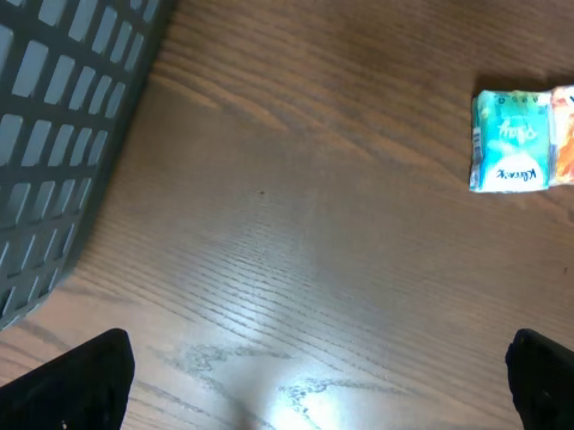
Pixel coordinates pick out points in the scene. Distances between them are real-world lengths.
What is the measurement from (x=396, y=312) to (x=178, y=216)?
0.664ft

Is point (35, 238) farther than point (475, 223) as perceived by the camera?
No

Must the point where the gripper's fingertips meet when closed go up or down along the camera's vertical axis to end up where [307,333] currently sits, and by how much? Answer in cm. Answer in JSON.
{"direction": "down", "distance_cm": 6.9}

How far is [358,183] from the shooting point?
31.8cm

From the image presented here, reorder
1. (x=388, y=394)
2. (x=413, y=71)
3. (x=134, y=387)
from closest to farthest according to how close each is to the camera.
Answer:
(x=413, y=71), (x=388, y=394), (x=134, y=387)

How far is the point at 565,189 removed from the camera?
0.981ft

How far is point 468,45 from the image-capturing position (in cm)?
29.9

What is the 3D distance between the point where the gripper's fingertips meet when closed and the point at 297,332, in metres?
0.250

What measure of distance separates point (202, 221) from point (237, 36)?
15.5cm

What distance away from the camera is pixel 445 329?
320 millimetres

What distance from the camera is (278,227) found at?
0.329m

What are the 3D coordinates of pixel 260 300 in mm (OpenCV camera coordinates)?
(-22, 74, 337)

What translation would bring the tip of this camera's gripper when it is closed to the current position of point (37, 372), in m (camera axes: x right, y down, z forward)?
(-0.052, -0.005, -0.021)

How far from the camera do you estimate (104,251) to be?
34.9 cm

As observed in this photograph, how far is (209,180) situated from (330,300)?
14.4cm

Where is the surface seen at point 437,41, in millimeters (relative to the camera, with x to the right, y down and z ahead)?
(121, -140, 302)

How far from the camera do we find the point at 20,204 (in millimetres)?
226

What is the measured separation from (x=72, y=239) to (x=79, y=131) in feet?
0.332

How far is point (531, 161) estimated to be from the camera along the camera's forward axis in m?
0.270

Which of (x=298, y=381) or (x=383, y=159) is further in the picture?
(x=298, y=381)

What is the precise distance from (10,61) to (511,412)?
0.420 meters

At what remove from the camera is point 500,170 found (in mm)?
275

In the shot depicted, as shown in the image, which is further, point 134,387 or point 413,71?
point 134,387

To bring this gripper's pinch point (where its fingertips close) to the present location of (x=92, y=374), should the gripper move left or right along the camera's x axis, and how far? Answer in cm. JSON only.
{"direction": "left", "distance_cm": 4.7}

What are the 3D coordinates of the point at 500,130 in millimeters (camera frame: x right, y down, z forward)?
(156, -62, 271)

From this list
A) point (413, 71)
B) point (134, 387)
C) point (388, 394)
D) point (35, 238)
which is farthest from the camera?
point (134, 387)

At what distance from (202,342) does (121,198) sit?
0.142 meters
